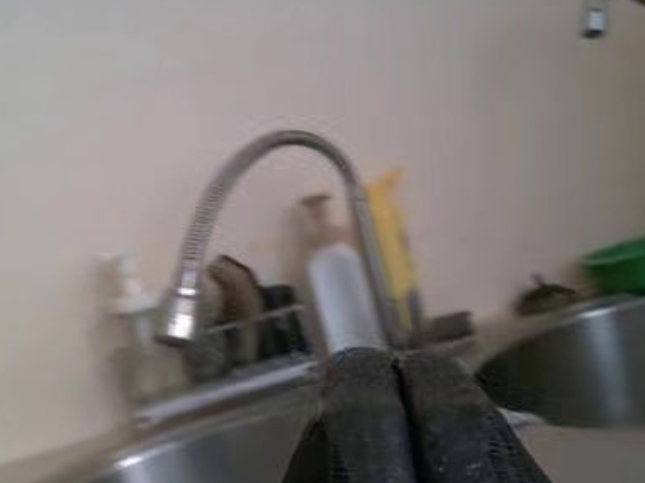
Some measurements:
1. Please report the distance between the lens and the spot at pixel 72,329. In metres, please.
0.694 m.
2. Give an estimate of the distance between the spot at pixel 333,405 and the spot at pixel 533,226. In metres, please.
0.762 m.
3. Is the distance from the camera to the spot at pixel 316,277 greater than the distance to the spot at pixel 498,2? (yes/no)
No.
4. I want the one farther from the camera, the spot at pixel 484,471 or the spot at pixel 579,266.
The spot at pixel 579,266.
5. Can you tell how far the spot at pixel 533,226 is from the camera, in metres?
0.796 m.
